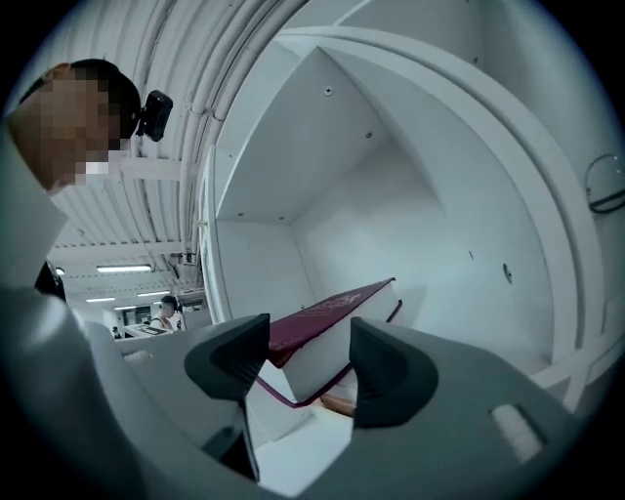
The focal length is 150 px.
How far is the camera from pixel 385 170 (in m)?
0.266

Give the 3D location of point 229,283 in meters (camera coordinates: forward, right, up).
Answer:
(0.292, -0.181, -0.077)

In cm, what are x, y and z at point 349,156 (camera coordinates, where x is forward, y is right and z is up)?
(27.5, 7.5, 19.2)

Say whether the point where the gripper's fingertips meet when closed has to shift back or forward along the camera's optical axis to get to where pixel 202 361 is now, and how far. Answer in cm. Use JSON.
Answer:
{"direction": "back", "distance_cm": 6.8}

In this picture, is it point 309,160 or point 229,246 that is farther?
point 229,246

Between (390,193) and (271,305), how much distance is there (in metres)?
0.360

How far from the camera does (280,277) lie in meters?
0.385

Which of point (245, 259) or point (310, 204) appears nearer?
point (245, 259)

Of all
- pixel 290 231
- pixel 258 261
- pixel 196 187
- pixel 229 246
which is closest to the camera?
pixel 229 246

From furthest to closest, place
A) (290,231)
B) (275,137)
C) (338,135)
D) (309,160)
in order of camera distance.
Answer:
1. (290,231)
2. (309,160)
3. (338,135)
4. (275,137)

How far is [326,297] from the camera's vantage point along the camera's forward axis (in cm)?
39.8

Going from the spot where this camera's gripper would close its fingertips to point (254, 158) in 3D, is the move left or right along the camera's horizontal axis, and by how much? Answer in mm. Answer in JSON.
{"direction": "left", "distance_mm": 91}

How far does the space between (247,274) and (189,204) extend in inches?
72.04

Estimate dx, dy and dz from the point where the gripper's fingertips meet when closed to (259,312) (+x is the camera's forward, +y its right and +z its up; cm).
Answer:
(20.0, -11.5, -9.3)

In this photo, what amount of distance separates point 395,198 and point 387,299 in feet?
0.631

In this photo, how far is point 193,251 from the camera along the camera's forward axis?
2290 mm

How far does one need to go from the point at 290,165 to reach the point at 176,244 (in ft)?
12.191

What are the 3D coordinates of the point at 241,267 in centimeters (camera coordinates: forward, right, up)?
(32.5, -16.8, -4.4)

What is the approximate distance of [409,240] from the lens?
24.7cm

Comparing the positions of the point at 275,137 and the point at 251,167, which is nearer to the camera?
the point at 275,137

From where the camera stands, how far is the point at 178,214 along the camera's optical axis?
186.4cm

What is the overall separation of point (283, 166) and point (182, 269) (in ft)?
14.680

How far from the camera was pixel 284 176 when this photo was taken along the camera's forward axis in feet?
0.915

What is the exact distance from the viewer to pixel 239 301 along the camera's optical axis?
0.290 meters

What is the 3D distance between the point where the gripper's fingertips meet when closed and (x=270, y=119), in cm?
24.2

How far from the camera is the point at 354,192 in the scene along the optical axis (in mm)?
320

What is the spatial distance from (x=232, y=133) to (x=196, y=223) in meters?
1.784
